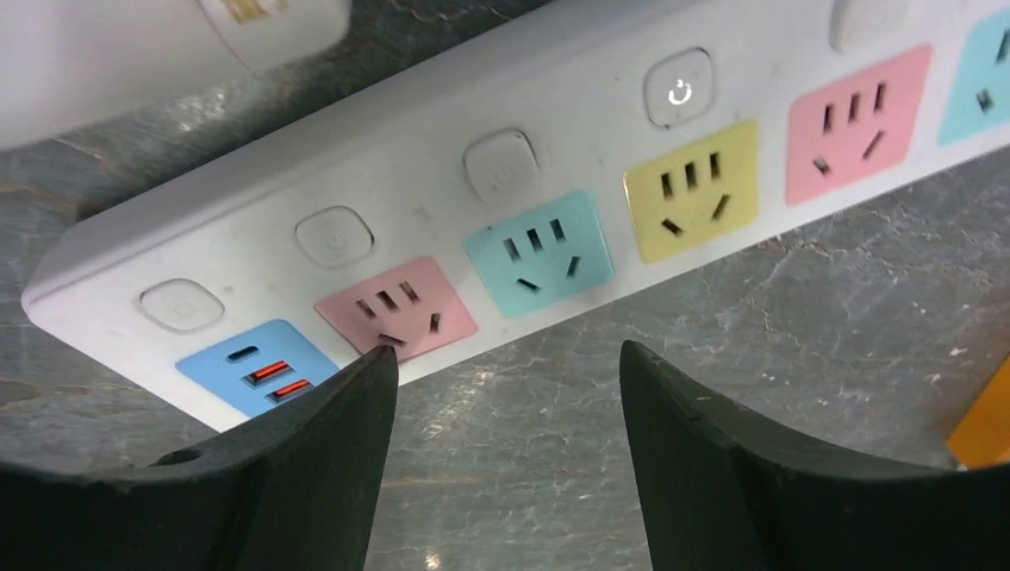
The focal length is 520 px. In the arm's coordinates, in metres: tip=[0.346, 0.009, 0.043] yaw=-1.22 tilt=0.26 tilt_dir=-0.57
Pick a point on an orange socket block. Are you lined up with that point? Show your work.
Orange socket block: at (979, 439)
Going straight down, the gripper lands at: (503, 340)
Error right in the picture ≈ 0.332 m
Error up in the picture ≈ -0.199 m
Picture right, in the arm's axes = (cos(yaw), sin(yaw)) = (cos(-1.22), sin(-1.22)) = (0.344, -0.939)
Picture up, in the arm's axes = (-sin(yaw), cos(yaw)) = (0.939, 0.344)
Move = error right × picture right + error up × picture up = 0.332 × (0.344, -0.939) + (-0.199) × (0.939, 0.344) = (-0.073, -0.380) m
Target = tip + move = (0.346, 0.009) + (-0.073, -0.380) = (0.273, -0.371) m
Length of the move = √((-0.073)² + (-0.380)²) = 0.387 m
Lined up (within 0.02 m)? 0.387 ≥ 0.02, so no
